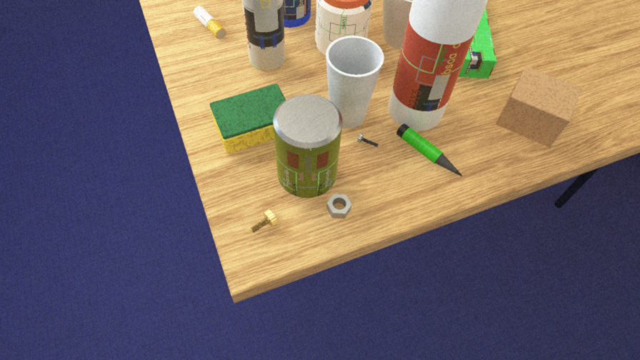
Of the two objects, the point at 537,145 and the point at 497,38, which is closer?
the point at 537,145

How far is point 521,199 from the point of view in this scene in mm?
1674

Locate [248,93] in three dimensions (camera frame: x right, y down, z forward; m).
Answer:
(-0.093, -0.113, 0.609)

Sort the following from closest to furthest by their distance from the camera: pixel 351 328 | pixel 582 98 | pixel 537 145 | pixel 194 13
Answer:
pixel 537 145, pixel 582 98, pixel 194 13, pixel 351 328

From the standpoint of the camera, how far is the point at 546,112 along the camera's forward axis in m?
0.585

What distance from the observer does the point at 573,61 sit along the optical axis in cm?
71.5

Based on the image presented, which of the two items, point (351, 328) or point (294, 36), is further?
point (351, 328)

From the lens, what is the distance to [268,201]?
1.859ft

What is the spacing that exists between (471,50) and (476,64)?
0.073 ft

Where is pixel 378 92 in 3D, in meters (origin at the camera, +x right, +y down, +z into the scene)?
(0.083, -0.125, 0.667)

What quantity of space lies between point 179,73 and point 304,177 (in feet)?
0.921

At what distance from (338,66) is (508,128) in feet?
0.813

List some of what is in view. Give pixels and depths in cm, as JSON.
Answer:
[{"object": "bolt", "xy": [263, 223], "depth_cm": 53.6}, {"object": "marker", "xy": [425, 148], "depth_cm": 59.7}, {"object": "cup", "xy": [352, 86], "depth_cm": 55.1}, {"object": "can", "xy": [307, 144], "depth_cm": 47.9}]

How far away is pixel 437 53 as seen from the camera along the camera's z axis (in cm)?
51.7

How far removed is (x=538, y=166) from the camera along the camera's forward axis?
23.94 inches

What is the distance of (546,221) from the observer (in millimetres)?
1629

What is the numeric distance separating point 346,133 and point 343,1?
0.564ft

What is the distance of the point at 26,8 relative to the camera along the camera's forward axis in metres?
2.130
